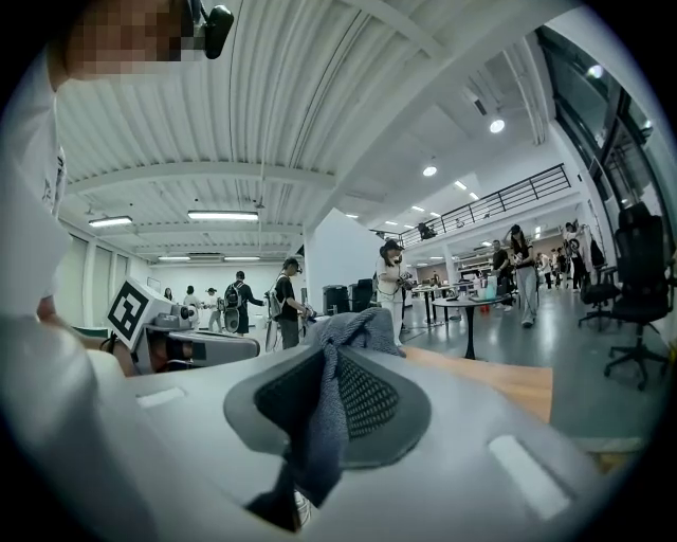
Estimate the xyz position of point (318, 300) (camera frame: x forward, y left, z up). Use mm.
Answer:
(3611, 399, -784)

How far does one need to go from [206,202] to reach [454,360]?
12.561 ft

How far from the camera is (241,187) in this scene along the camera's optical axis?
7.064ft

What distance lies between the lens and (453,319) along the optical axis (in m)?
2.981

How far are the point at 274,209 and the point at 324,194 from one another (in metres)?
1.139

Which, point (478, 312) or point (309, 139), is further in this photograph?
point (478, 312)

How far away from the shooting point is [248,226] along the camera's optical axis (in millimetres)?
3316

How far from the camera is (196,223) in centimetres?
285.7

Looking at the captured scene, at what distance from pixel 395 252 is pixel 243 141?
7.831 ft

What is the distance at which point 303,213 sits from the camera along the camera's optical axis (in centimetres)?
329.1

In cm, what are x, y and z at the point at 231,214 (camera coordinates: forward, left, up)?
(227.1, 171.5, 84.4)

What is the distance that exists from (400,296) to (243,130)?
2.813 m

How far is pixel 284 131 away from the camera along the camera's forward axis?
1.362 m

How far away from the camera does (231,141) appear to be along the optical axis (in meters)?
1.310

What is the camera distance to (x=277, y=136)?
55.04 inches

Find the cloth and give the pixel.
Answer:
[330, 398]

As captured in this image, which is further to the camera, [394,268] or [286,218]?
[286,218]

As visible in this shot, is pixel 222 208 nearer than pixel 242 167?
No
